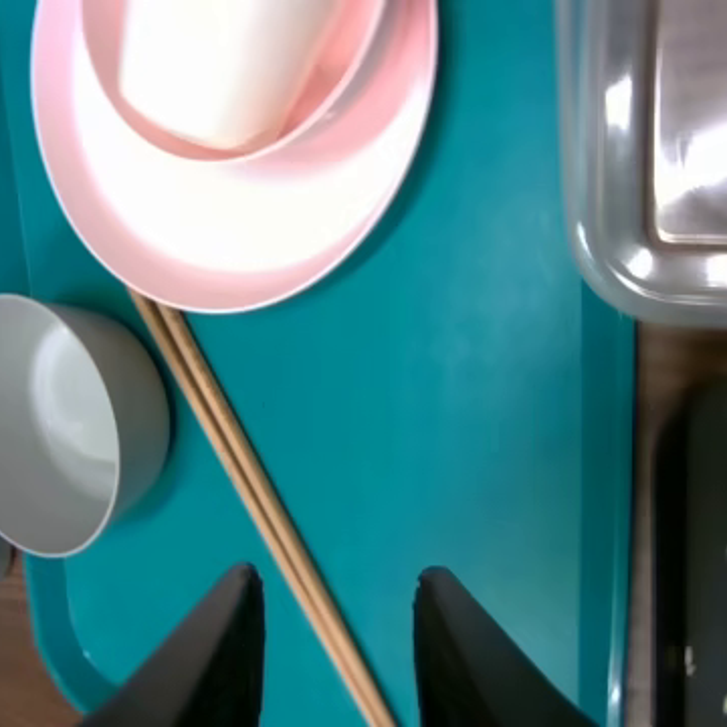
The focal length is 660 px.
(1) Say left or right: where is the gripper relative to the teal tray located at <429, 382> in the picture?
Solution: left
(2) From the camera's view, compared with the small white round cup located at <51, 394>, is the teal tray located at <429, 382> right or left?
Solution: right
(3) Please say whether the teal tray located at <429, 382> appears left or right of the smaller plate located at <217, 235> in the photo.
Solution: right
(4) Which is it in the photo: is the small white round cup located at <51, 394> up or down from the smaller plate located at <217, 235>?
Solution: down
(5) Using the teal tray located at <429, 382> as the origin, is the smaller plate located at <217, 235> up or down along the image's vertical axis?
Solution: up
